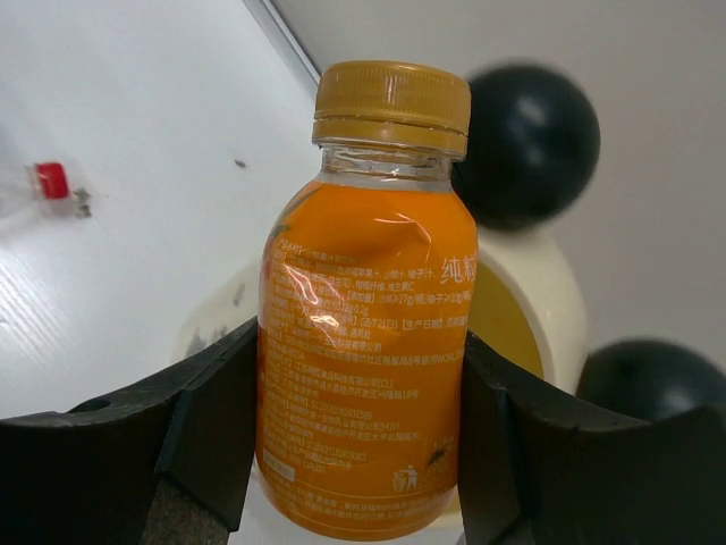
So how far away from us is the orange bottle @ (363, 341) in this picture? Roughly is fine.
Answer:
It's roughly 96 mm from the lens.
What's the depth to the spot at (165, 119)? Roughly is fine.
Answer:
It's 481 mm away.
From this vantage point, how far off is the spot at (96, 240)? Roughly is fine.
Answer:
Looks like 416 mm.
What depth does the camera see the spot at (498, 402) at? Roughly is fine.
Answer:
Its depth is about 81 mm.
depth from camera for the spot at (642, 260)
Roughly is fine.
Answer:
Looks like 461 mm.
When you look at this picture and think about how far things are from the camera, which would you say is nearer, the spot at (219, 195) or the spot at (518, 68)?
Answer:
The spot at (518, 68), I think.
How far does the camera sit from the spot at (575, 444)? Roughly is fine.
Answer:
The depth is 51 mm.
